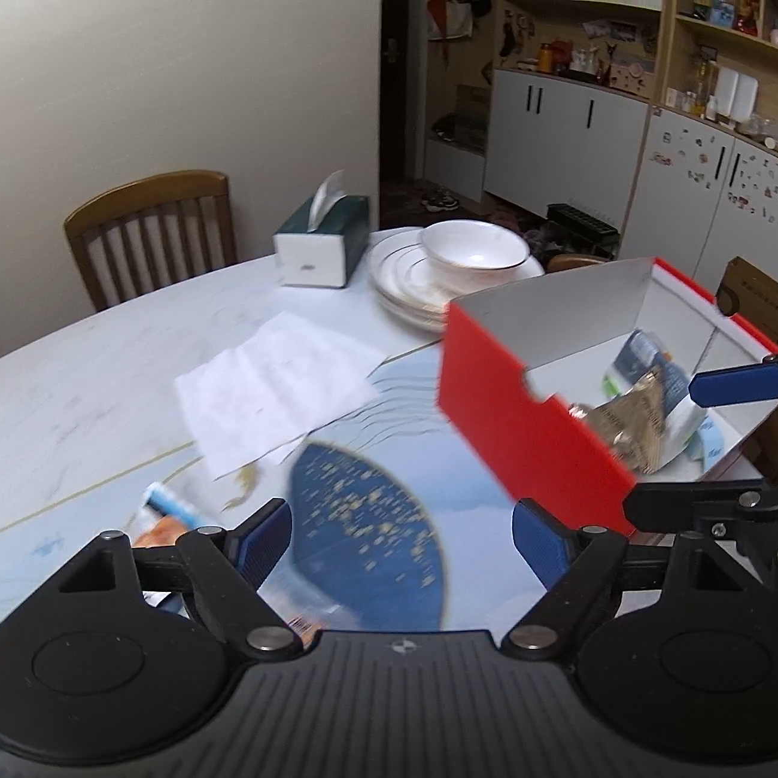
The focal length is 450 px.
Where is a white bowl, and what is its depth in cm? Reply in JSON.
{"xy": [475, 247], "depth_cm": 48.8}
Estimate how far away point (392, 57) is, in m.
2.39
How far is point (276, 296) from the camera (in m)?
0.53
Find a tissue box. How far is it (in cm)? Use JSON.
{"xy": [322, 258], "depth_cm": 51.5}
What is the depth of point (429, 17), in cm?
213.7
